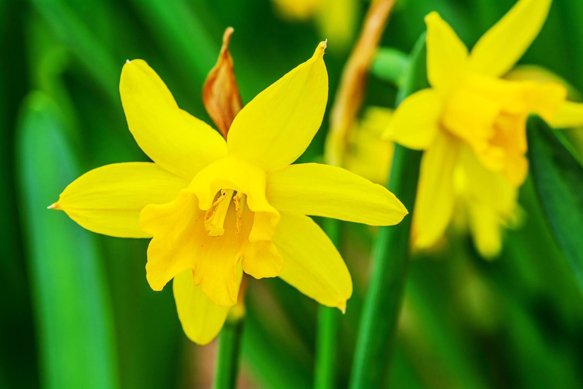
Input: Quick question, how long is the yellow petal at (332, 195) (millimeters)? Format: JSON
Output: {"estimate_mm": 24}
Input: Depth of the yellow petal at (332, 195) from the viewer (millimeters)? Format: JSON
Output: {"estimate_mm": 143}
